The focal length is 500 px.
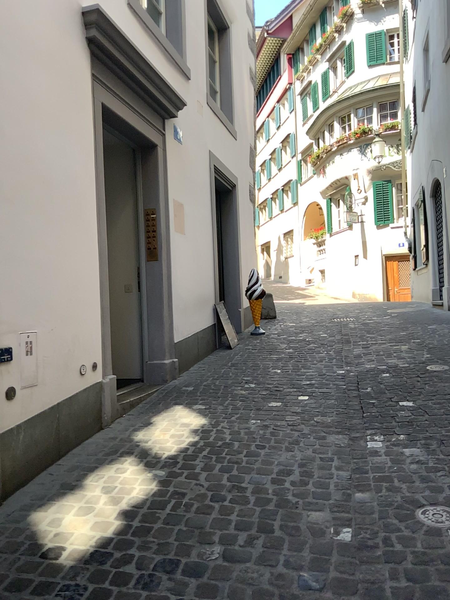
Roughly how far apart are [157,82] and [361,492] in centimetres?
385

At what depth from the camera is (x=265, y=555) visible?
198 centimetres

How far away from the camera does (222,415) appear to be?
3658 mm

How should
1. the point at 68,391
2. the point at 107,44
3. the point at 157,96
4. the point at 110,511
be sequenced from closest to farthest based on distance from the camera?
1. the point at 110,511
2. the point at 68,391
3. the point at 107,44
4. the point at 157,96

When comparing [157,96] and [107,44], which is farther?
[157,96]

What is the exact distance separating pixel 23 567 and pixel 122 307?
3.16 m

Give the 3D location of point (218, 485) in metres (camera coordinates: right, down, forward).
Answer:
(-0.04, 0.96, 2.56)

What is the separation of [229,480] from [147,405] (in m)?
1.55

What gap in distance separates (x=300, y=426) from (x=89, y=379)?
1.47 metres

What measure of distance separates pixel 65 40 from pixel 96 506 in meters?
2.84

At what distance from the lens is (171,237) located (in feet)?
16.3

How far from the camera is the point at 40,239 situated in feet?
9.48

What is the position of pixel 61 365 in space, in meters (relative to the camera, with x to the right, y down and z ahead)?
(-1.02, 0.42, 3.09)

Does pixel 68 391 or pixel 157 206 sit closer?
pixel 68 391

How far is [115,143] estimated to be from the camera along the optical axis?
181 inches

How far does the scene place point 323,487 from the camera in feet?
8.22

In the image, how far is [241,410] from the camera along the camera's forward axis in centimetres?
374

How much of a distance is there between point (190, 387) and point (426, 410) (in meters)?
2.02

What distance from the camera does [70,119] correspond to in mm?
3293

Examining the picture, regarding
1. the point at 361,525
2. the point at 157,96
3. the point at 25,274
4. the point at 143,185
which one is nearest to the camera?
the point at 361,525

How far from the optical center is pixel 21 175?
275cm

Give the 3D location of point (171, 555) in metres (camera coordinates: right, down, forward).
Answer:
(-0.22, 1.03, 2.01)

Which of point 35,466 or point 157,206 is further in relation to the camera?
point 157,206
